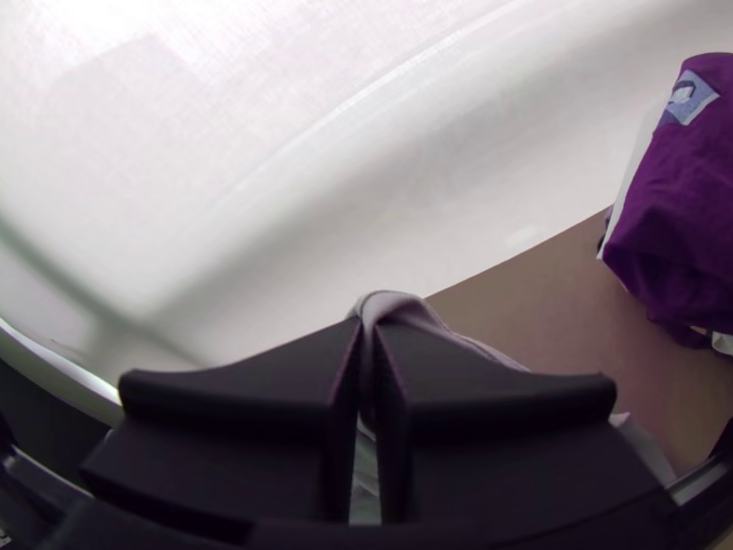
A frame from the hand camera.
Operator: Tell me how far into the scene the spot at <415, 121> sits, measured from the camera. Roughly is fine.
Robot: 13 in
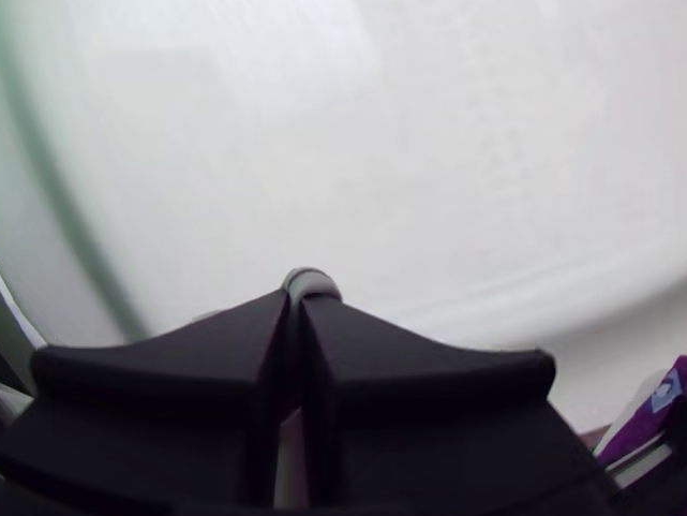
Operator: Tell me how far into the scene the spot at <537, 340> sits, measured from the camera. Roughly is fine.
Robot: 19 in
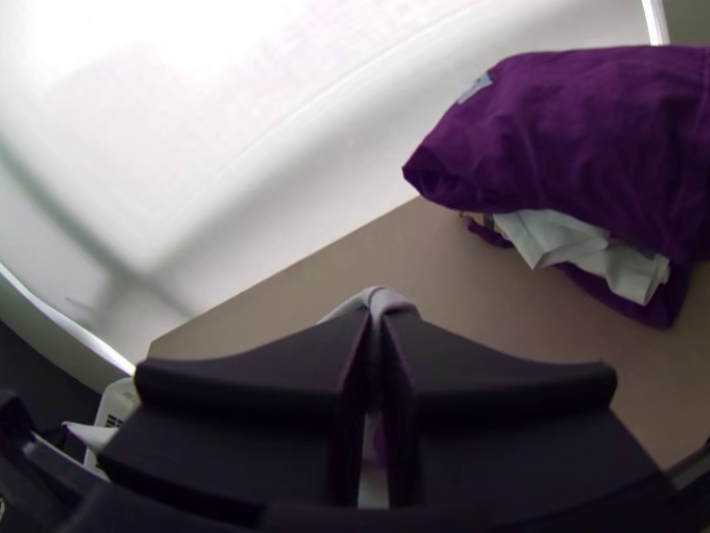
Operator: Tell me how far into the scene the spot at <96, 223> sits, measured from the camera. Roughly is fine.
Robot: 25 in
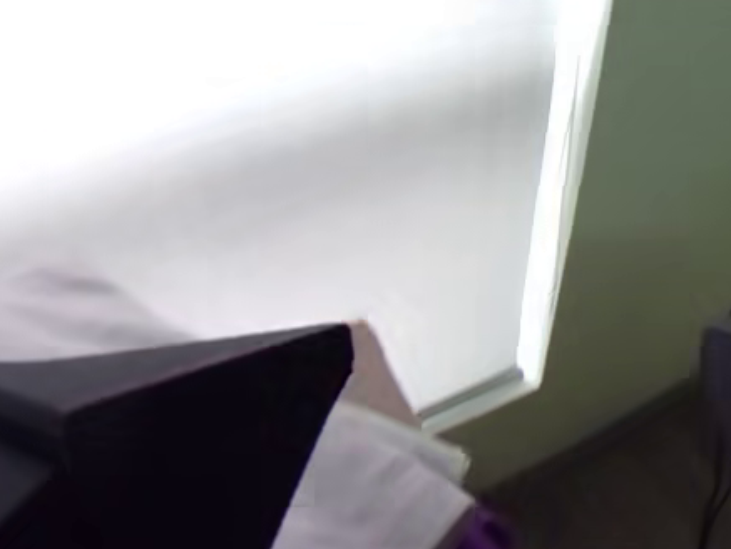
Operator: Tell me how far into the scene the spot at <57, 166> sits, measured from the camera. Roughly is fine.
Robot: 17 in
